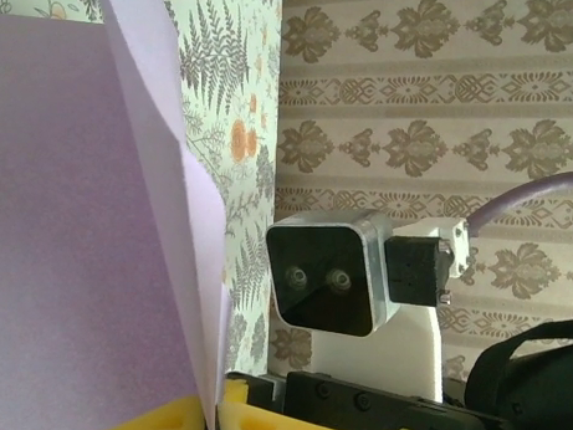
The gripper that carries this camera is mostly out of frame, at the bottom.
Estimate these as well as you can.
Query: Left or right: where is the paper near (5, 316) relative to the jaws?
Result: Left
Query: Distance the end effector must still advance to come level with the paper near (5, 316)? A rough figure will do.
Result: 0.06 metres
